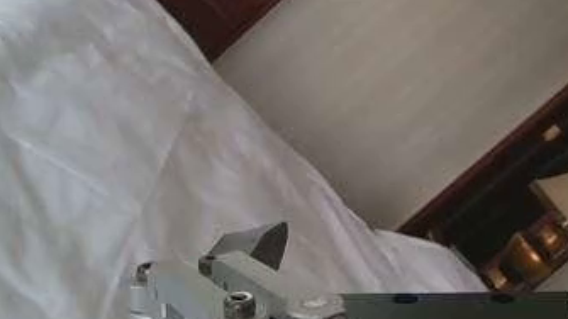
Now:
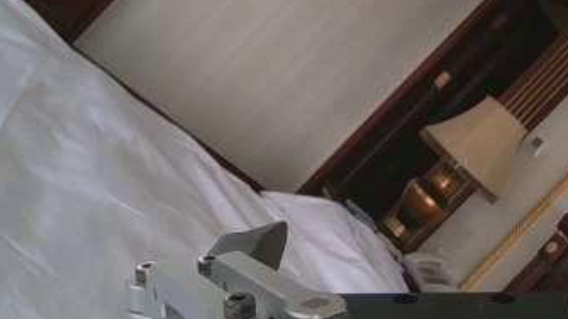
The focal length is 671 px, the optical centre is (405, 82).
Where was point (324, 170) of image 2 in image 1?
[427, 212]
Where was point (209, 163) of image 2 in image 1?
[333, 198]
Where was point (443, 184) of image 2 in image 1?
[549, 239]
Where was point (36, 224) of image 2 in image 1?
[199, 243]
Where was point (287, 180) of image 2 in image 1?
[389, 218]
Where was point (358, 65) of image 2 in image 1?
[468, 111]
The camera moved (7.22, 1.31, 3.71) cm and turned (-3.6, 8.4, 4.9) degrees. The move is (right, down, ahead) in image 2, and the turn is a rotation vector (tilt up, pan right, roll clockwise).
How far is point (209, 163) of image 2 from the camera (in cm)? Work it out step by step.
In image 1: (333, 198)
Lens distortion: small
Corrected for the turn = (333, 198) rotated by (3.6, -8.4, -4.9) degrees = (241, 167)
Parallax in x = 241 − 209 = 32 px
Pixels from centre = 241 − 405 = -164 px
Depth = (focal length × move right − pixels from centre × move ahead) ÷ parallax = (671 × 7.22 − (-164) × 3.71) ÷ 32 = (4844.62 − (-608.44)) ÷ 32 = 5453.06 ÷ 32 = 170.4 cm
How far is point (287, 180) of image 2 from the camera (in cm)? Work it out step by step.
In image 1: (389, 218)
Lens distortion: small
Corrected for the turn = (389, 218) rotated by (3.6, -8.4, -4.9) degrees = (300, 181)
Parallax in x = 300 − 287 = 13 px
Pixels from centre = 300 − 405 = -105 px
Depth = (focal length × move right − pixels from centre × move ahead) ÷ parallax = (671 × 7.22 − (-105) × 3.71) ÷ 13 = (4844.62 − (-389.55)) ÷ 13 = 5234.17 ÷ 13 = 402.6 cm
